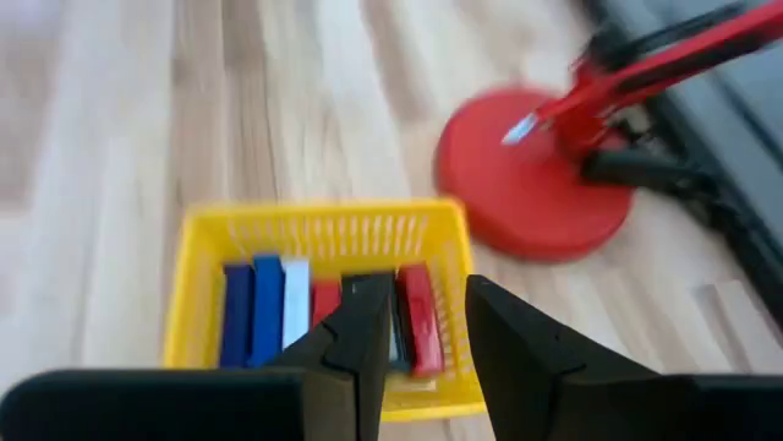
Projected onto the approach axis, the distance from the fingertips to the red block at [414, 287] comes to 103 mm.
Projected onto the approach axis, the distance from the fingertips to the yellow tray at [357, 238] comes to 130 mm.
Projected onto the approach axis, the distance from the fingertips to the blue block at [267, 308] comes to 88 mm.
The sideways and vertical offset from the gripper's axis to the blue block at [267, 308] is 78 mm to the left and 62 mm down.
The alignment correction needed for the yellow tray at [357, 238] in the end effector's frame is 32 mm to the left and 39 mm down.
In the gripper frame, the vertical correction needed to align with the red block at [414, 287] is 58 mm down.
